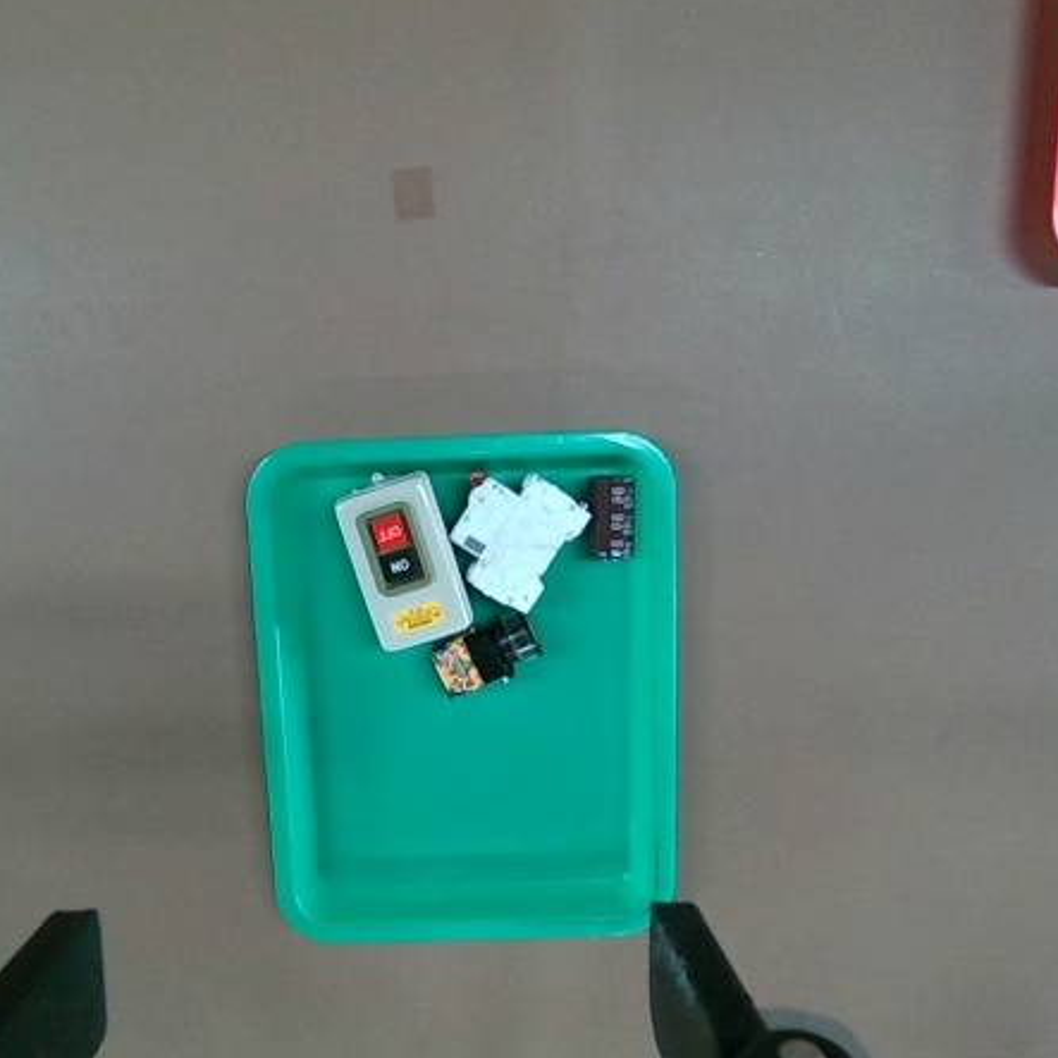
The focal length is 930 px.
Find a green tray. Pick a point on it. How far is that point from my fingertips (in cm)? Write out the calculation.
Where the fingertips would meet: pixel (381, 924), depth ≈ 16.4 cm
Green tray: pixel (469, 899), depth ≈ 63.2 cm
Forward = object depth - fingertip depth = 63.2 - 16.4 = 46.8 cm
Right of the fingertips ≈ 3.0 cm
Down from the fingertips ≈ 16.0 cm
Distance = √(forward² + right² + down²) = √(46.8² + 3.0² + 16.0²) = 49.6 cm
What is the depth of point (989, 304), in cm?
56.5
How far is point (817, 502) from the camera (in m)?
0.59
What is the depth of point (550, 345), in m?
0.58
